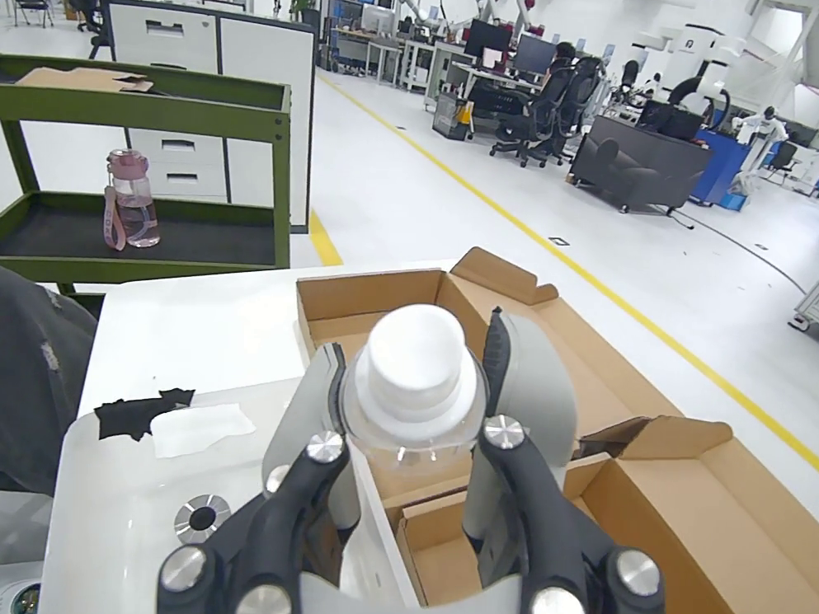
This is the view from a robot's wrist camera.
The true length of the pink bottle, not its pixel size, is 21.9 centimeters.
Seen from the camera, the pink bottle lies at a depth of 91.6 centimeters.
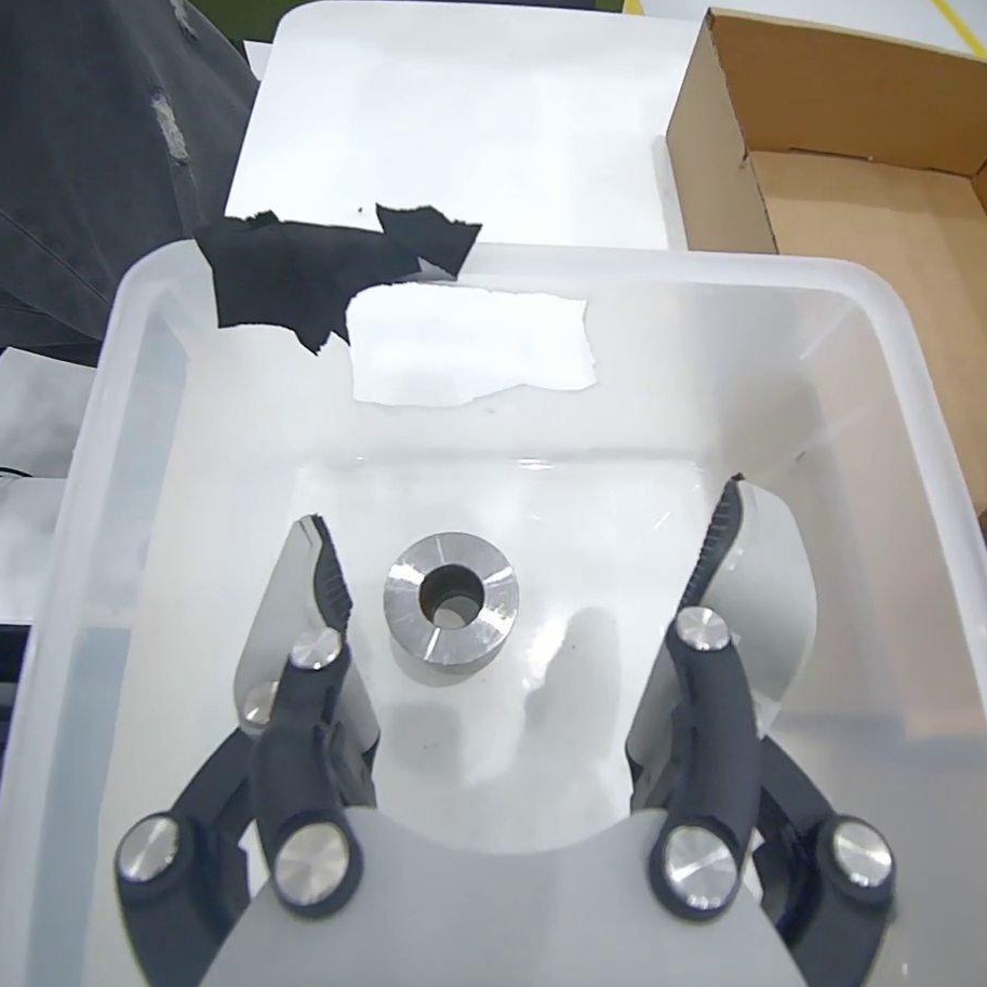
The true length of the torn white label, not its pixel size, is 7.1 centimeters.
Seen from the camera, the torn white label lies at a depth of 15.5 centimeters.
